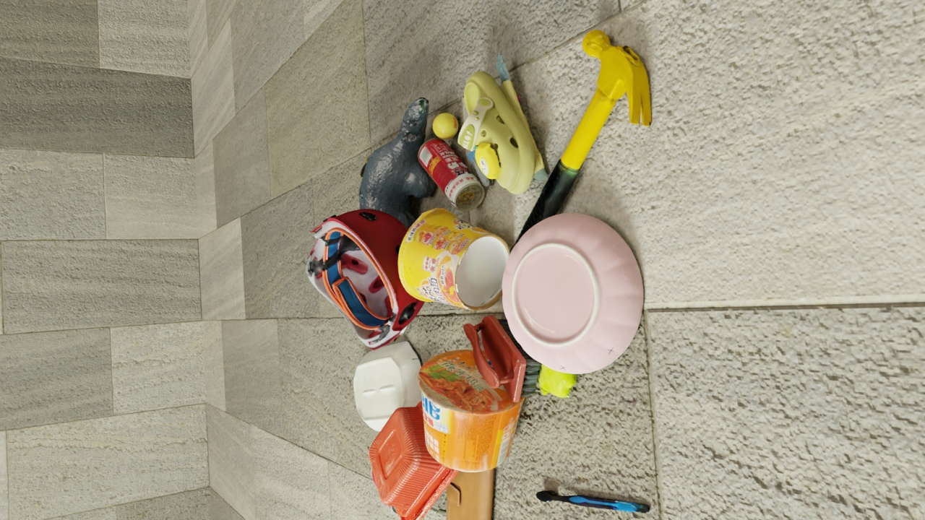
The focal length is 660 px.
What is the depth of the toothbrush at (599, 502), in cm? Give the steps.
Edge pixels: (536, 494), (650, 509)
Actual size across the view ~ 14.0 cm
Size in the image = sqrt((650 - 536)**2 + (509 - 494)**2) = 115 px
Depth = focal length * actual size / size in the image = 660 * 14.0 / 115 = 80.3 cm
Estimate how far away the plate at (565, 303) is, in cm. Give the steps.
Edge pixels: (573, 213), (573, 374)
Actual size across the view ~ 19.0 cm
Size in the image = 374 - 213 = 161 px
Depth = focal length * actual size / size in the image = 660 * 19.0 / 161 = 77.9 cm
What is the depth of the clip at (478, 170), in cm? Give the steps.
Edge pixels: (468, 150), (489, 185)
Actual size across the view ~ 6.0 cm
Size in the image = sqrt((489 - 468)**2 + (185 - 150)**2) = 41 px
Depth = focal length * actual size / size in the image = 660 * 6.0 / 41 = 96.6 cm
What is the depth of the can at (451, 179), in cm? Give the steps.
Edge pixels: (424, 142), (477, 206)
Actual size across the view ~ 12.7 cm
Size in the image = sqrt((477 - 424)**2 + (206 - 142)**2) = 83 px
Depth = focal length * actual size / size in the image = 660 * 12.7 / 83 = 101.0 cm
